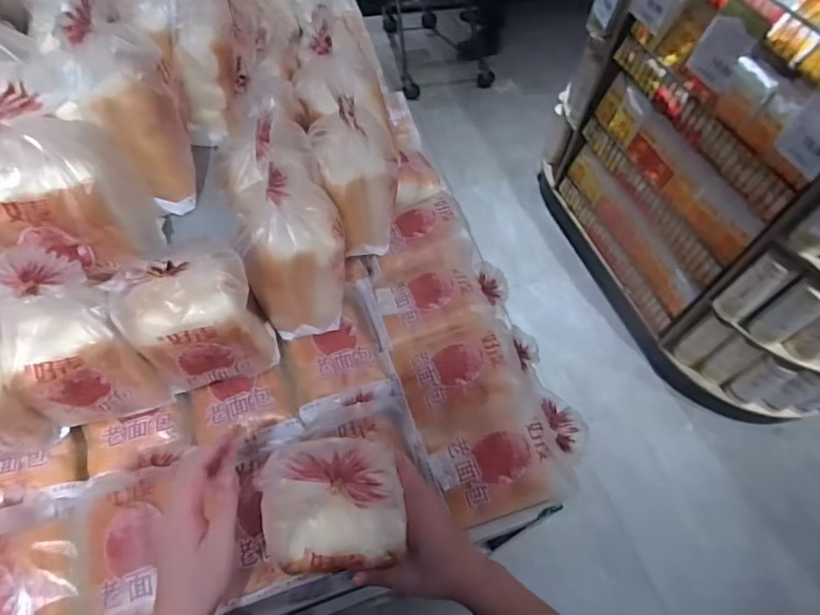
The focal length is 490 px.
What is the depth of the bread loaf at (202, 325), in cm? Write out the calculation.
Edge pixels: (167, 248), (227, 379)
True span ≈ 17.2 cm
Span in the image = sqrt((227 - 167)^2 + (379 - 248)^2) = 144 px
Depth = focal length * true span / span in the image = 490 * 17.2 / 144 = 58.5 cm
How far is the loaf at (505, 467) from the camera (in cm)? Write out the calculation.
Edge pixels: (436, 481), (584, 425)
True span ≈ 21.4 cm
Span in the image = sqrt((584 - 436)^2 + (481 - 425)^2) = 158 px
Depth = focal length * true span / span in the image = 490 * 21.4 / 158 = 66.4 cm
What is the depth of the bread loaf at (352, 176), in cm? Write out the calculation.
Edge pixels: (336, 96), (388, 249)
True span ≈ 24.8 cm
Span in the image = sqrt((388 - 336)^2 + (249 - 96)^2) = 162 px
Depth = focal length * true span / span in the image = 490 * 24.8 / 162 = 75.0 cm
